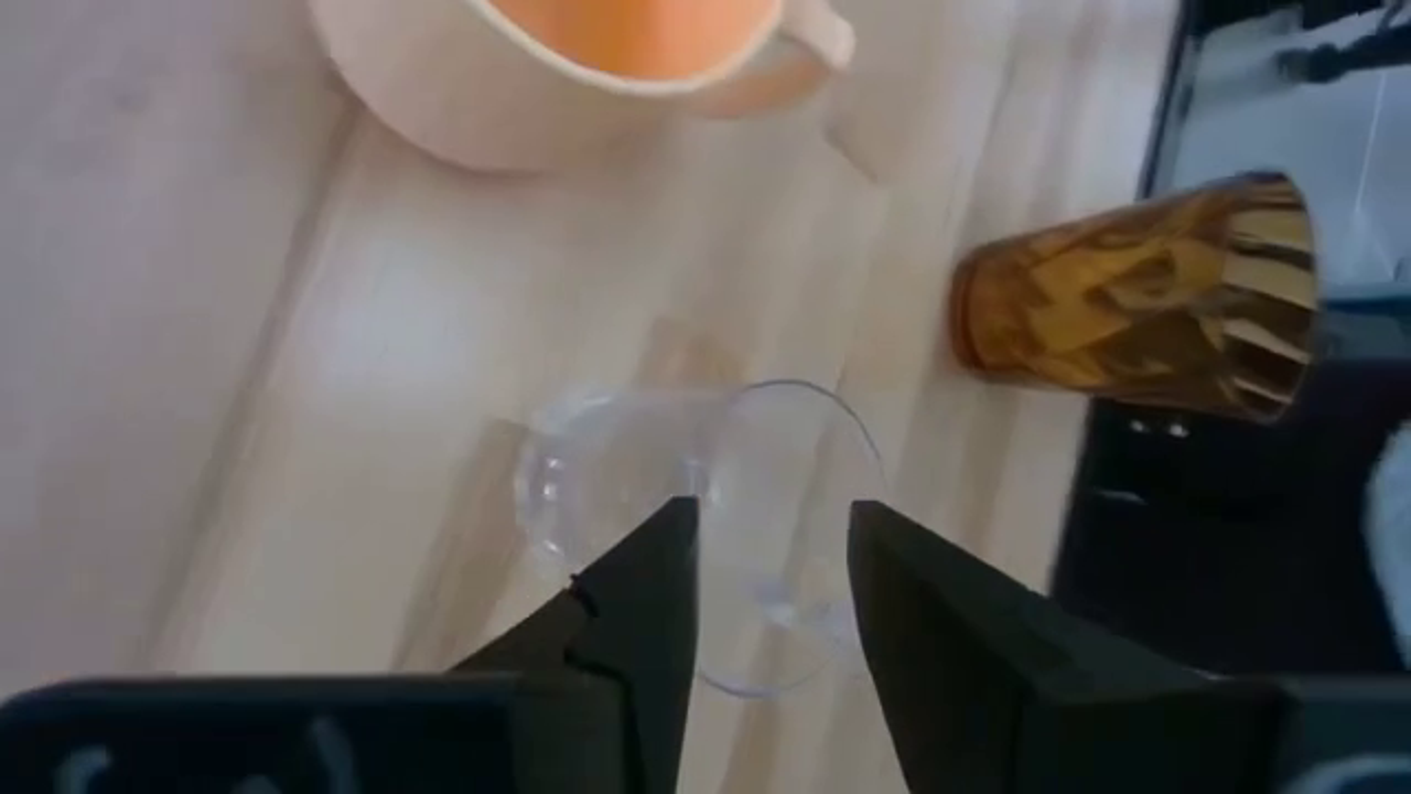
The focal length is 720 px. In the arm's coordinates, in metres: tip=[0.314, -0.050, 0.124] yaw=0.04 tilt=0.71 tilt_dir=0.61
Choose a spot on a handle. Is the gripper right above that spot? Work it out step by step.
Handle: pixel (772, 87)
Spot straight below the gripper: (500, 473)
Gap right in the image ≈ 0.048 m
Gap up in the image ≈ 0.101 m
Image right, in the arm's axes = (cos(yaw), sin(yaw)) = (cos(0.04), sin(0.04)) = (0.999, 0.040)
Image up, in the arm's axes = (-sin(yaw), cos(yaw)) = (-0.040, 0.999)
Move = gap right · image right + gap up · image up = 0.048 · (0.999, 0.040) + 0.101 · (-0.040, 0.999) = (0.044, 0.103) m
Target = tip + move = (0.314, -0.050) + (0.044, 0.103) = (0.358, 0.053) m
Distance to move = √(0.044² + 0.103²) = 0.112 m
Lined up (within 0.02 m)? 0.112 ≥ 0.02, so no
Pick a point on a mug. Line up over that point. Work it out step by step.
Mug: pixel (512, 84)
Spot straight below the gripper: (500, 473)
Gap right in the image ≈ -0.026 m
Gap up in the image ≈ 0.078 m
Image right, in the arm's axes = (cos(yaw), sin(yaw)) = (cos(0.04), sin(0.04)) = (0.999, 0.040)
Image up, in the arm's axes = (-sin(yaw), cos(yaw)) = (-0.040, 0.999)
Move = gap right · image right + gap up · image up = -0.026 · (0.999, 0.040) + 0.078 · (-0.040, 0.999) = (-0.029, 0.077) m
Target = tip + move = (0.314, -0.050) + (-0.029, 0.077) = (0.285, 0.027) m
Distance to move = √((-0.029)² + 0.077²) = 0.082 m
Lined up before moving (within 0.02 m)? 0.082 ≥ 0.02, so no
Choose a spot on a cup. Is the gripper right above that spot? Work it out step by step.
Cup: pixel (1143, 305)
Spot straight below the gripper: (500, 473)
Gap right in the image ≈ 0.193 m
Gap up in the image ≈ 0.053 m
Image right, in the arm's axes = (cos(yaw), sin(yaw)) = (cos(0.04), sin(0.04)) = (0.999, 0.040)
Image up, in the arm's axes = (-sin(yaw), cos(yaw)) = (-0.040, 0.999)
Move = gap right · image right + gap up · image up = 0.193 · (0.999, 0.040) + 0.053 · (-0.040, 0.999) = (0.191, 0.061) m
Target = tip + move = (0.314, -0.050) + (0.191, 0.061) = (0.505, 0.011) m
Distance to move = √(0.191² + 0.061²) = 0.201 m
Lined up (within 0.02 m)? 0.201 ≥ 0.02, so no
